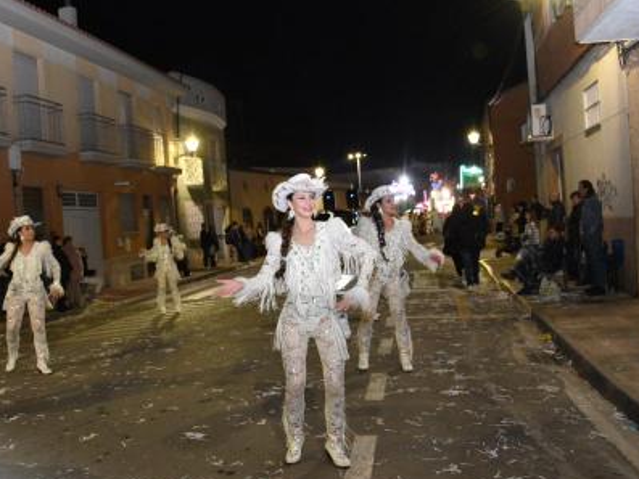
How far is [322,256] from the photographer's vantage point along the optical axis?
5408 mm

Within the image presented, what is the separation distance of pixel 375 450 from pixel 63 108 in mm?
19690

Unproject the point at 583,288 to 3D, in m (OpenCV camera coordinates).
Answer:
(4.57, 0.86, 14.33)

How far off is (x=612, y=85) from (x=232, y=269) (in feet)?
58.9

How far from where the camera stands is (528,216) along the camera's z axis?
19.1m

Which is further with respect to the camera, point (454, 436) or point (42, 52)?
point (42, 52)

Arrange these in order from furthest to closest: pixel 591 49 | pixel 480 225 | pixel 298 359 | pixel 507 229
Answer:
1. pixel 507 229
2. pixel 480 225
3. pixel 591 49
4. pixel 298 359

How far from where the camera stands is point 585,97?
51.9ft

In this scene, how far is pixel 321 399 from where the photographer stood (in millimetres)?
7207

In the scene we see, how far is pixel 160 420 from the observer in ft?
22.3

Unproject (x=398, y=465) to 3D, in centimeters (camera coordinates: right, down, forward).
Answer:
(52, 150, 534)

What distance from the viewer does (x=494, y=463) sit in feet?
17.6

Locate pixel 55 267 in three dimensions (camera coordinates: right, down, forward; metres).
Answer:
(-3.10, 0.33, 9.27)

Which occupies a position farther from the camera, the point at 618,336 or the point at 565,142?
the point at 565,142

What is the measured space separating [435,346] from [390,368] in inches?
63.7

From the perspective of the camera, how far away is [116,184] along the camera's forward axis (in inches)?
1024

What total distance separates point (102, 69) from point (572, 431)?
74.7 ft

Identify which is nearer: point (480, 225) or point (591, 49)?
point (591, 49)

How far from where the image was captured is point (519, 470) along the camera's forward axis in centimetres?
522

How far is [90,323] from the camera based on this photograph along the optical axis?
587 inches

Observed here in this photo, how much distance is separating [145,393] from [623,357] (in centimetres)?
478

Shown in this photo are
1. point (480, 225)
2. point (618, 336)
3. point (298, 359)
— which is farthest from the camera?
point (480, 225)

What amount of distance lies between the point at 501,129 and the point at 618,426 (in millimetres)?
33375
